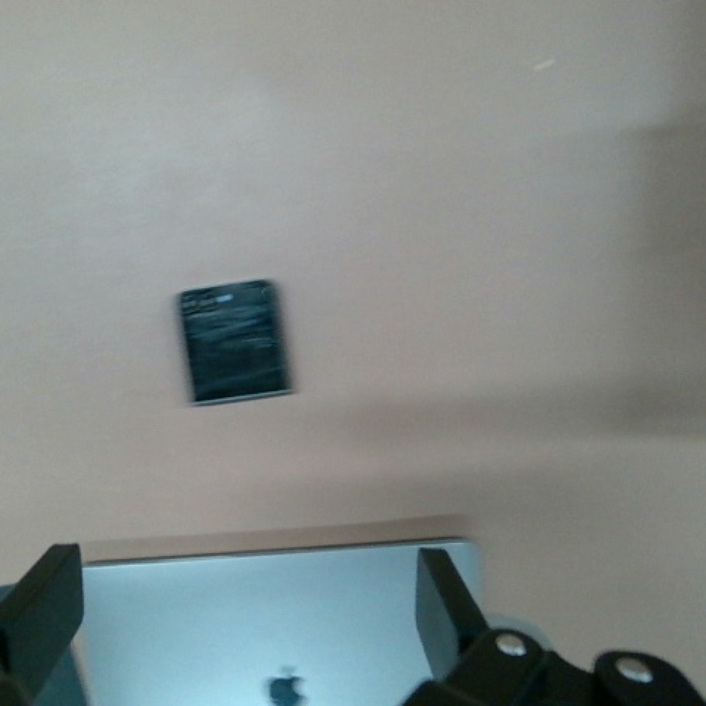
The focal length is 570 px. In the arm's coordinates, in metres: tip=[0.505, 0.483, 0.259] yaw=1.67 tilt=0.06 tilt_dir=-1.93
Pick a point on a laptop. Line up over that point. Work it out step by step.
Laptop: pixel (274, 618)
Going straight down, the gripper lands at: (292, 404)
Error right in the image ≈ -0.016 m
Error up in the image ≈ -0.166 m
Image right, in the arm's axes = (cos(yaw), sin(yaw)) = (cos(1.67), sin(1.67)) = (-0.099, 0.995)
Image up, in the arm's axes = (-sin(yaw), cos(yaw)) = (-0.995, -0.099)
Move = error right × image right + error up × image up = -0.016 × (-0.099, 0.995) + (-0.166) × (-0.995, -0.099) = (0.167, 0.001) m
Target = tip + move = (0.505, 0.483) + (0.167, 0.001) = (0.672, 0.484) m
Distance to move = √(0.167² + 0.001²) = 0.167 m
Lined up already (within 0.02 m)? 0.167 ≥ 0.02, so no
